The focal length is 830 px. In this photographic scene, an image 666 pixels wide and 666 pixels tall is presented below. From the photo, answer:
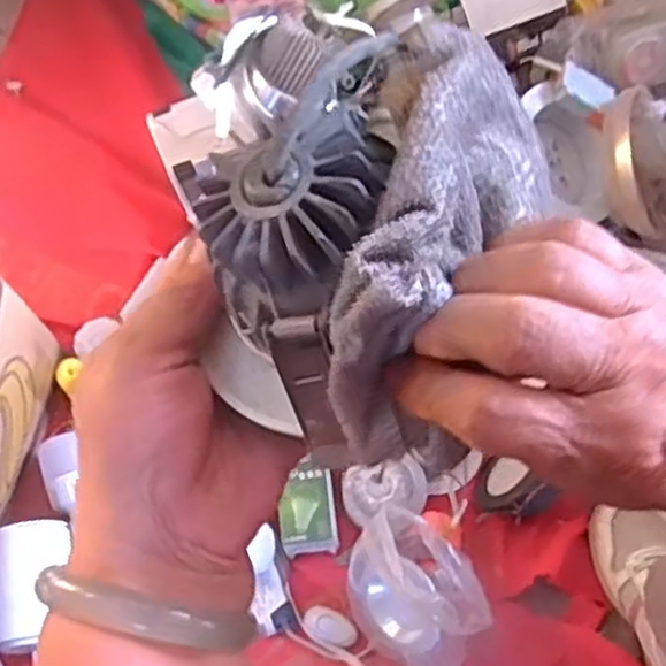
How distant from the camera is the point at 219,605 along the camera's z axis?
28.0cm

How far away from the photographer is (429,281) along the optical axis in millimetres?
232

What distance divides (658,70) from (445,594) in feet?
1.858

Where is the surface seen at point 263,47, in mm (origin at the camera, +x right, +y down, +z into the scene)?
(-54, -230, 749)

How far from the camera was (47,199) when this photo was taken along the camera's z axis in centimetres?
100.3

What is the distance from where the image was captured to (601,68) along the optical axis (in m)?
0.877

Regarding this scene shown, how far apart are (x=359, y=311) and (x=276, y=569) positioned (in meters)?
0.601

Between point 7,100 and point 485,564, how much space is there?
2.474ft

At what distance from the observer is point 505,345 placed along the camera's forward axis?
217 millimetres

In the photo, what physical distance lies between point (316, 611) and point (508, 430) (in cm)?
60.4

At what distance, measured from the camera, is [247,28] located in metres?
0.748

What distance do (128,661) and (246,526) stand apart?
59 mm

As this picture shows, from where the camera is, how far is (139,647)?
0.261m

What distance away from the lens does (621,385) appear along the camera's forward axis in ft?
0.720

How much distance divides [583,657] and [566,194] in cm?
45.4

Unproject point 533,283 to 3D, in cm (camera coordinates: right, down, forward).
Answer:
(5.3, -1.2, 22.2)

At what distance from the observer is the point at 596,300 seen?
0.729 feet

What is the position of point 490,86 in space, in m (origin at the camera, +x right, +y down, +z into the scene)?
(0.050, -0.075, 0.273)
